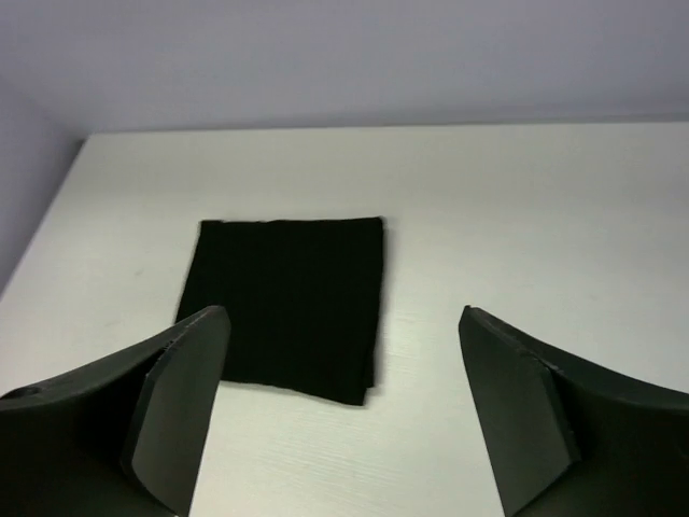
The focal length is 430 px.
Q: Range to the shirt at <285, 306>? No need to be exact.
A: Approx. 22 inches
Q: What is the depth value of the spot at <141, 280>? No need to be exact.
A: Approx. 26 inches
Q: Check whether the distance from the camera to the spot at <191, 247> exceeds 12 inches. Write 1 for yes and 0 for no.
A: 1
Q: What depth would a depth sensor at the camera report for the spot at <66, 74>? No need to be exact.
A: Approx. 28 inches
Q: distance camera the spot at <381, 206>
No need to be exact.
A: Approx. 24 inches
